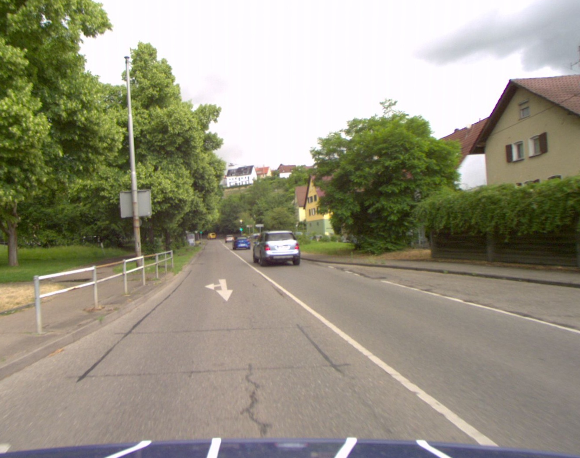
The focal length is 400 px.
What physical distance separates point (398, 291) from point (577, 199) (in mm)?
4969

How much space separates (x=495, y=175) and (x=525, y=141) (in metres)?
3.15

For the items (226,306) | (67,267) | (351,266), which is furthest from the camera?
(67,267)

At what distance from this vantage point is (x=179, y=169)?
2529 centimetres

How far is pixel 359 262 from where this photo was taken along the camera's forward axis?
18.2m

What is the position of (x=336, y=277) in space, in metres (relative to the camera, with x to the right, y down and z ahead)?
(1.53, 1.80, 15.25)

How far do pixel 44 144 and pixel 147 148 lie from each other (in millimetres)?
16931

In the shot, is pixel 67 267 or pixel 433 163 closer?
pixel 433 163

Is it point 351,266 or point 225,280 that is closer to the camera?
point 225,280

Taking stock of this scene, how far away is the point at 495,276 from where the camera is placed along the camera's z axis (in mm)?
12541

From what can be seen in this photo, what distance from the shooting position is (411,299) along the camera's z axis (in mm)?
10144

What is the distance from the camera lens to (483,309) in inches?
352

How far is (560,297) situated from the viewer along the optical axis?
383 inches

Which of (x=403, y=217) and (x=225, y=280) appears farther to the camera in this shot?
(x=403, y=217)

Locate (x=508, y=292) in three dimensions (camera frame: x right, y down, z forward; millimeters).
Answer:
(4971, 1519, 10544)

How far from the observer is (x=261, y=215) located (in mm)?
66889

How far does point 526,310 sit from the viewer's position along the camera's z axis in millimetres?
8592

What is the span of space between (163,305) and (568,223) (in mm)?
10928

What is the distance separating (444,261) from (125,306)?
1292cm

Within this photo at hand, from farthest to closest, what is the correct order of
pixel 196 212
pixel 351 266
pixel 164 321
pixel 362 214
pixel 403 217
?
pixel 196 212
pixel 362 214
pixel 403 217
pixel 351 266
pixel 164 321

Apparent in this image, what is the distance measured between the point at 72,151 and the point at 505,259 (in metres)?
13.8

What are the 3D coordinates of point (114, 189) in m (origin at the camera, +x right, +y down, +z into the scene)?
(-10.82, -2.43, 22.87)

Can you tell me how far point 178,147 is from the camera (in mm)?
24440
